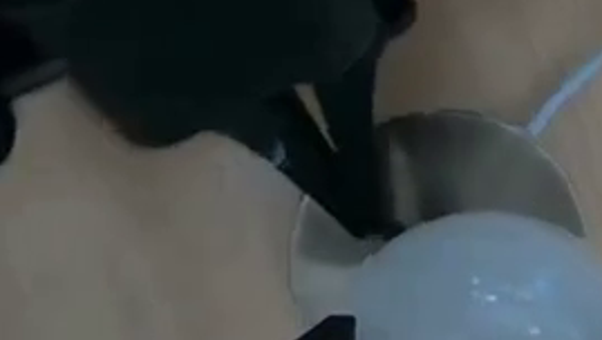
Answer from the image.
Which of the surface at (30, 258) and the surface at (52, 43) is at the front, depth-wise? The surface at (52, 43).
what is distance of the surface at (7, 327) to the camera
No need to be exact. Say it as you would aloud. Twenty-eight centimetres.
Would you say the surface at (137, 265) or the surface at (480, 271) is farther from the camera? The surface at (137, 265).
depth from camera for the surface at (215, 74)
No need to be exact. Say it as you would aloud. Thirteen centimetres.
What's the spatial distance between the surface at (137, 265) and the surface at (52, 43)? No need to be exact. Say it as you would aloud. Seventeen centimetres.
